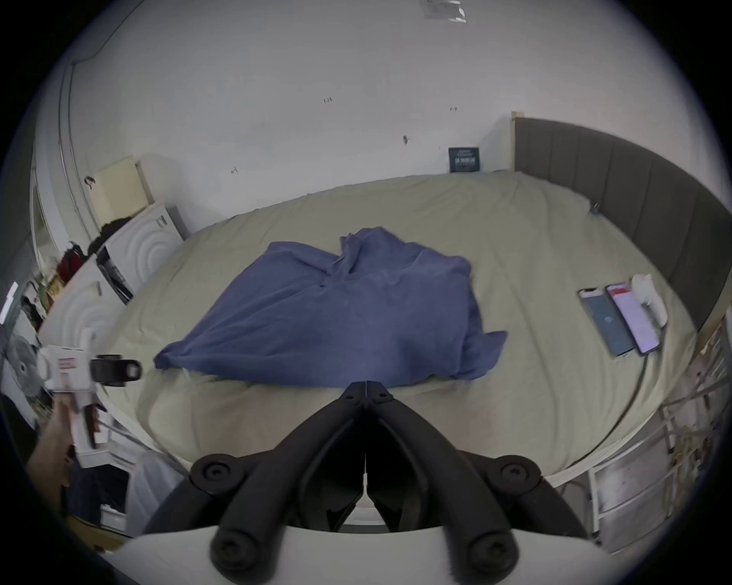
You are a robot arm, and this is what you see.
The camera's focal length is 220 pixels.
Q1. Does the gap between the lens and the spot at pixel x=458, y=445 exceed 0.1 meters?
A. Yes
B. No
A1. A.

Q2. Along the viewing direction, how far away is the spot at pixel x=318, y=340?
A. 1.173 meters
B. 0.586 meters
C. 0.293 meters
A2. C.

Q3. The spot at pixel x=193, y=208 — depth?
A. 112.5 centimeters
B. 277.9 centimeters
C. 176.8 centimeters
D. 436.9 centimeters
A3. A.

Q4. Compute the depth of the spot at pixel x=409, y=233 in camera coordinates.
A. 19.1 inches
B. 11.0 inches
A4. A.

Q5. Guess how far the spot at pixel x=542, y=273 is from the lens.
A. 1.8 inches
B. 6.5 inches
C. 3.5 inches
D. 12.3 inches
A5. D.

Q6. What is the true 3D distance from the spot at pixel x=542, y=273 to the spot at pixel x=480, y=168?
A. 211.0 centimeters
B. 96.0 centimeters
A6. B.

